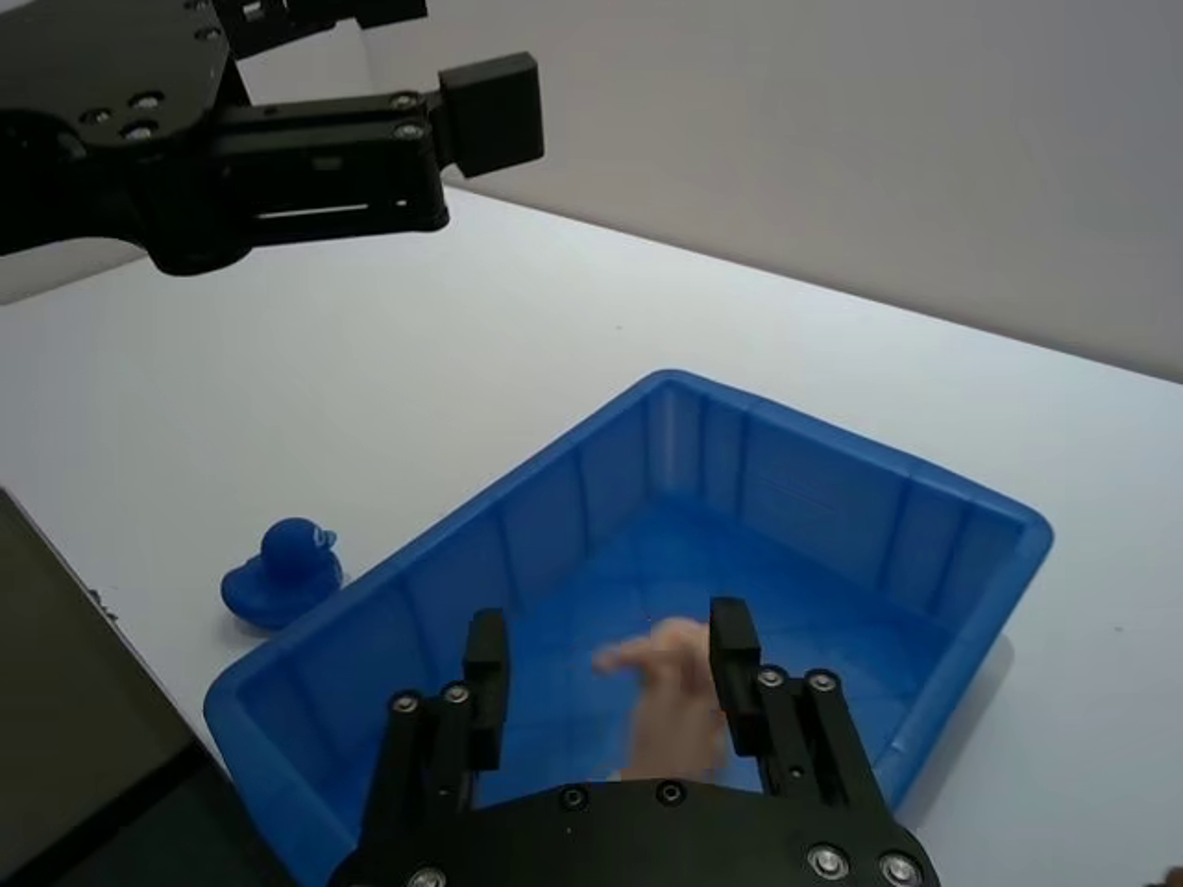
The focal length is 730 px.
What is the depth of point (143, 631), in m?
0.343
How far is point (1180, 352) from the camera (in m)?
0.434
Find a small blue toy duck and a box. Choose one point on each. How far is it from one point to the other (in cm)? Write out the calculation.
Small blue toy duck: pixel (281, 570), depth ≈ 32.6 cm
Box: pixel (555, 499), depth ≈ 31.6 cm
Gap across the image ≈ 12.8 cm
Depth gap = 32.6 - 31.6 = 1.0 cm
Straight-line distance = √(gap across the image² + depth gap²) = √(12.8² + 1.0²) = 12.8 cm
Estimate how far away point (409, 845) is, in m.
0.104
